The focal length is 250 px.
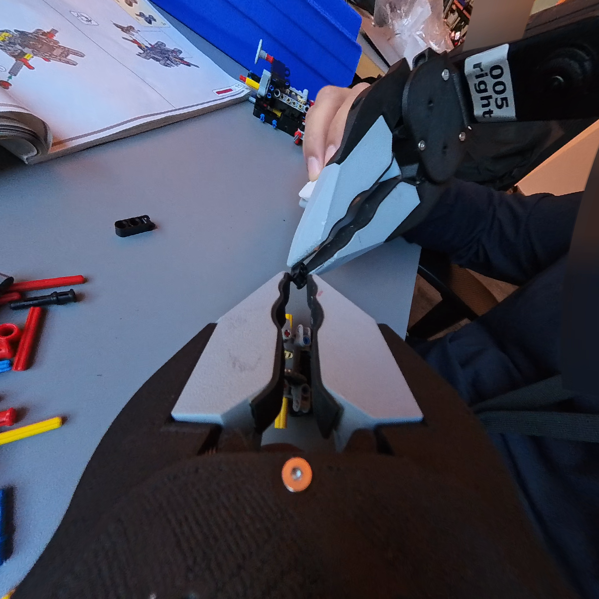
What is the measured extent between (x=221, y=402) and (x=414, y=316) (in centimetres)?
156.9

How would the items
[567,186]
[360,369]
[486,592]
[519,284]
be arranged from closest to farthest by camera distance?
[486,592]
[360,369]
[519,284]
[567,186]

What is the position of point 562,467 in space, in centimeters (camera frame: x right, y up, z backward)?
(17.8, -11.4, -17.0)

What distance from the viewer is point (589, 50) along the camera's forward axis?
4.07 inches

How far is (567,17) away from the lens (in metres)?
0.106

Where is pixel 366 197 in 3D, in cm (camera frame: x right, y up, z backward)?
(4.6, 7.1, -17.5)

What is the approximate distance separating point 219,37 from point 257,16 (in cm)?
6.1

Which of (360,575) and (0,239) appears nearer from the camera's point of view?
(360,575)

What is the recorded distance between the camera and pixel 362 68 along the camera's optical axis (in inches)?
19.54

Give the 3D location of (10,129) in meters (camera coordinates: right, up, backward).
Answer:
(-0.161, 0.094, -0.140)

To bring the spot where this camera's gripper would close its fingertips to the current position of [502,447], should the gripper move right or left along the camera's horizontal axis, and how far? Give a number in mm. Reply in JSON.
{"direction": "right", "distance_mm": 157}

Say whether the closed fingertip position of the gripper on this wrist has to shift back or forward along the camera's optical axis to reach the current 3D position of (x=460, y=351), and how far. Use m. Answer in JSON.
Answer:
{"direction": "forward", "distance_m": 0.122}

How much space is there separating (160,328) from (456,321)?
0.494 metres

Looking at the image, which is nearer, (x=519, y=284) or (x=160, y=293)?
(x=160, y=293)

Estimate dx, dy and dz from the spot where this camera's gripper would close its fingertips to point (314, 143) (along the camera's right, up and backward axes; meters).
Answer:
(0.011, 0.094, -0.023)

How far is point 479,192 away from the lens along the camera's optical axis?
0.323 metres

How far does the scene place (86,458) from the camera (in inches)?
4.44

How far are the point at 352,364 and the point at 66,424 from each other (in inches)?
5.25

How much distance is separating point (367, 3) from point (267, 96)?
0.656 meters

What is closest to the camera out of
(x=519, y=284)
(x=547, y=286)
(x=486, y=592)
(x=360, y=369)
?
(x=486, y=592)

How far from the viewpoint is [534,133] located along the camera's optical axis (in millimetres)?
855

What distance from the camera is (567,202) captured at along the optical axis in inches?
11.30

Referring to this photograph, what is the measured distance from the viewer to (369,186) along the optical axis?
155 millimetres

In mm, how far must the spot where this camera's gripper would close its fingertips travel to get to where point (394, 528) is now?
123

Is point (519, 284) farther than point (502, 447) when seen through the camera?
Yes

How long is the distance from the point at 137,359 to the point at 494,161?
3.907ft

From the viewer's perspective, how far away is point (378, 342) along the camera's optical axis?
0.086 metres
